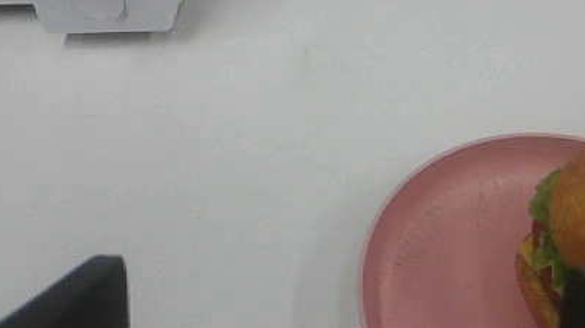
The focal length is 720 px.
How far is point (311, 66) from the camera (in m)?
0.517
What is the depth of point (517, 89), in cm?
49.5
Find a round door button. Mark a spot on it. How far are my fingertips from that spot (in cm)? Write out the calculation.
Where the fingertips would meet: at (353, 311), depth ≈ 12.0 cm
Round door button: at (97, 0), depth ≈ 50.4 cm
Ahead = object depth − fingertip depth = 50.4 − 12.0 = 38.4 cm
Right of the fingertips ≈ -17.6 cm
Down from the fingertips ≈ -11.6 cm
Straight-line distance = √(ahead² + right² + down²) = √(38.4² + (-17.6)² + (-11.6)²) = 43.8 cm
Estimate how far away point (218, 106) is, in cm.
49.3
